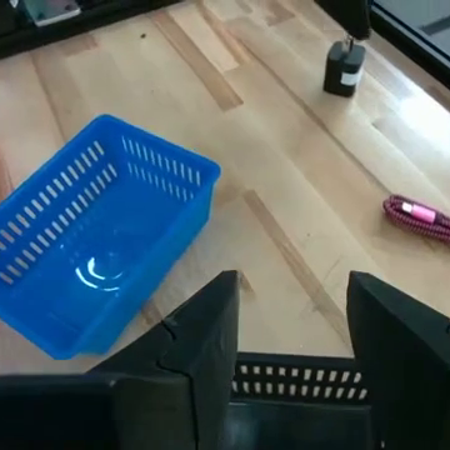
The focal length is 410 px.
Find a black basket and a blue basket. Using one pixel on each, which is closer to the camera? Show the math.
Black basket: at (301, 395), depth ≈ 23.8 cm
Blue basket: at (61, 263), depth ≈ 30.4 cm
Comparison: 23.8 < 30.4
Closer: black basket
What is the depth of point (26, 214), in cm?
28.1
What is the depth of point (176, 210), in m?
0.324
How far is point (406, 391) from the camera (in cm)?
7.5
